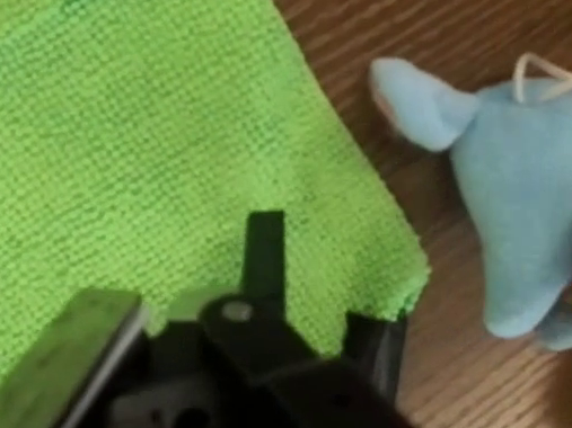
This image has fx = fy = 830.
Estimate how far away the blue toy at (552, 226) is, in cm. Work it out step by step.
Actual span ≈ 6.0 cm
Opposite edges: (551, 78), (554, 351)
Apparent span = sqrt((554 - 551)^2 + (351 - 78)^2) = 273 px
Distance = focal length * actual span / apparent span = 830 * 6.0 / 273 = 18.2 cm
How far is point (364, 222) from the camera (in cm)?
18.7
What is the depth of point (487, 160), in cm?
17.1
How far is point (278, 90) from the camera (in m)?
0.176
